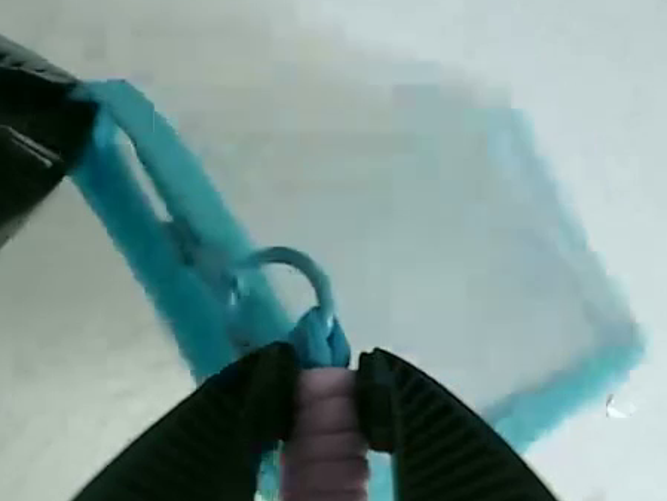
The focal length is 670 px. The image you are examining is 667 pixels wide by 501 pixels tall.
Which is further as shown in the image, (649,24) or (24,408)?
(649,24)

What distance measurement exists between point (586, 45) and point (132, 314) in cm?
27.1

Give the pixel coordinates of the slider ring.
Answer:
(284, 277)

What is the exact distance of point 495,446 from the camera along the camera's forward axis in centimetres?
10.3

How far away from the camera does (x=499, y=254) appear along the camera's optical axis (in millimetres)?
319

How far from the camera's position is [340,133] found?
0.999 feet

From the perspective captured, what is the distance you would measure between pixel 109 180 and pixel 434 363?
6.54 inches

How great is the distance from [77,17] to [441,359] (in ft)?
0.687

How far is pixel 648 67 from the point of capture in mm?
372

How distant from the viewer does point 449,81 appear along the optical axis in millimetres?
329

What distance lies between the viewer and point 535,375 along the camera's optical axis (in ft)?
1.022

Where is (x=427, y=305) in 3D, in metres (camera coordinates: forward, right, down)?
(0.301, 0.042, 0.025)

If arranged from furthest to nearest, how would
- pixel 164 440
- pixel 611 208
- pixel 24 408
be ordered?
pixel 611 208
pixel 24 408
pixel 164 440

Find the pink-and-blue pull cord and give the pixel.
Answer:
[320,455]

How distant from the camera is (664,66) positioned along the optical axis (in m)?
0.376

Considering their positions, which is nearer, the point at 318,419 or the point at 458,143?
the point at 318,419

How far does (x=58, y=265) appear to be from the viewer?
0.860ft

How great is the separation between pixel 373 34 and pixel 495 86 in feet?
0.221

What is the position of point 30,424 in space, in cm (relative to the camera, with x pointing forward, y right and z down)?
(24.9, -11.1, 6.4)
